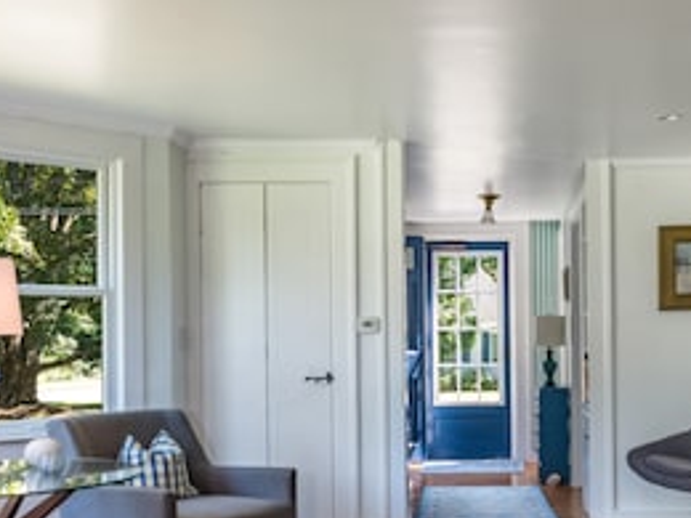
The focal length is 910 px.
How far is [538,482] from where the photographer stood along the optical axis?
6676mm

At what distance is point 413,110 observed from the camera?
4157 millimetres

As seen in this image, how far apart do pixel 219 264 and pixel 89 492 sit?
1.70 m

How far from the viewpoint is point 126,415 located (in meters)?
4.10

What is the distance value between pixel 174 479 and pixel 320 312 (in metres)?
1.31

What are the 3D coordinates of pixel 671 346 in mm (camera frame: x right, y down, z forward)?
(1901, 511, 5102)

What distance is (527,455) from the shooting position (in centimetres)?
787

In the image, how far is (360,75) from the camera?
3.63 metres

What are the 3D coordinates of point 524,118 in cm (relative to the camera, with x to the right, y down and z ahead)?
(85, -66, 427)

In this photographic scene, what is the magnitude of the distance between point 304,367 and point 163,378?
0.73m

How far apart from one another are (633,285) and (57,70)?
3262 mm

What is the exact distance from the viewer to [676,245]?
5124 mm

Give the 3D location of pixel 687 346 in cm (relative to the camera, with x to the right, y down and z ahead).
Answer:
(199, 51, 509)

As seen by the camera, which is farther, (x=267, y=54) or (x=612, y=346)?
(x=612, y=346)

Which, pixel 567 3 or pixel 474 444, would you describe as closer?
pixel 567 3

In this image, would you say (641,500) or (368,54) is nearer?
(368,54)

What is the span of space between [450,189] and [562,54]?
3.10 metres

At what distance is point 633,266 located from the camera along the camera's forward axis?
17.0ft

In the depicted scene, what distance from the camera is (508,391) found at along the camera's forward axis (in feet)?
26.1

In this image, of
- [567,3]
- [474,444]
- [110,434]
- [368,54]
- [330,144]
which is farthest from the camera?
[474,444]

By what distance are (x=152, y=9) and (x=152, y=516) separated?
1.76 metres

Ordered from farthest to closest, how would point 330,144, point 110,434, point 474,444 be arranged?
1. point 474,444
2. point 330,144
3. point 110,434

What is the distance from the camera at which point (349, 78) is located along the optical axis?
3675 millimetres
